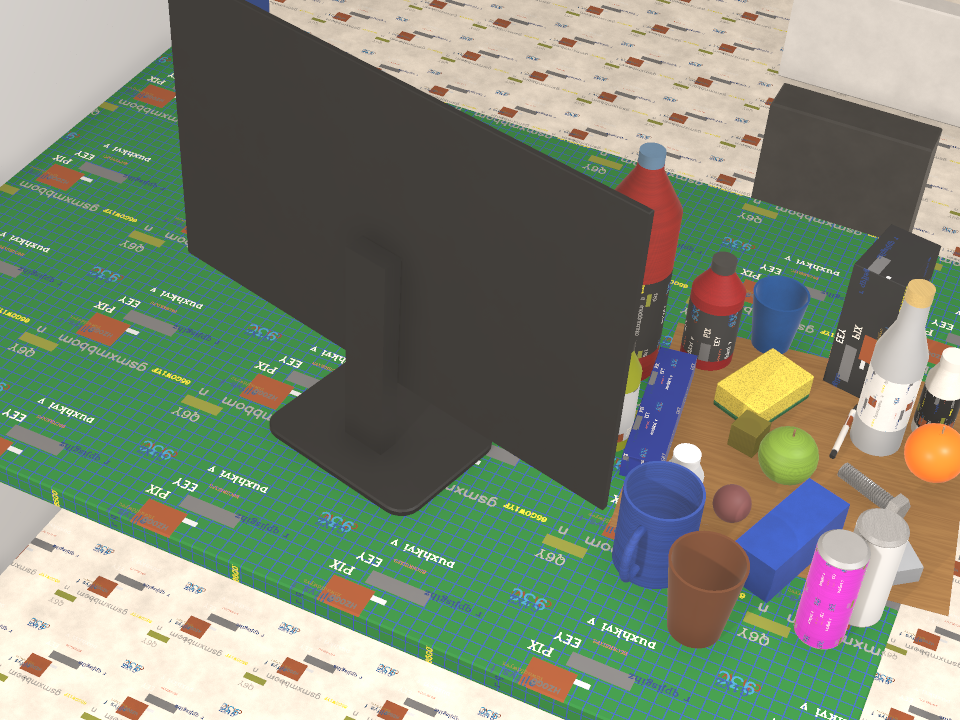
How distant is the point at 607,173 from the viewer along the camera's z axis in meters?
2.285

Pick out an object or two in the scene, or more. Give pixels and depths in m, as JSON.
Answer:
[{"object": "can", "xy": [831, 588], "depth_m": 1.612}]

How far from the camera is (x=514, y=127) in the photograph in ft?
7.733

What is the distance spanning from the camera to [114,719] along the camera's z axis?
233.3cm

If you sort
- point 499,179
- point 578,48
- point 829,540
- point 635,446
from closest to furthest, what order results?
1. point 499,179
2. point 829,540
3. point 635,446
4. point 578,48

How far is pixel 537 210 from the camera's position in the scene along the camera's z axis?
150.2cm

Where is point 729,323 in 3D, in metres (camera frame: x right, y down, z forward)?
(0.298, -0.044, 1.941)

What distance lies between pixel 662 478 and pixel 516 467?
192 mm

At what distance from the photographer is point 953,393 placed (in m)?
1.861

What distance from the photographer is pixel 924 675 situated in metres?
2.475

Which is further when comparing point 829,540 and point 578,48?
point 578,48

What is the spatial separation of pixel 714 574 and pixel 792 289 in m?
0.474

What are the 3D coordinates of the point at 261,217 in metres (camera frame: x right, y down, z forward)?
(-0.242, -0.158, 1.801)

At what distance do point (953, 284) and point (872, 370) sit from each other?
374 millimetres

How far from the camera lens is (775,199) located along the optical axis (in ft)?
10.547

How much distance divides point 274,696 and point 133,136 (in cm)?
83.4

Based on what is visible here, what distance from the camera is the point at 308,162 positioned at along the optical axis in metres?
1.694

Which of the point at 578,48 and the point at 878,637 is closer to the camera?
the point at 878,637
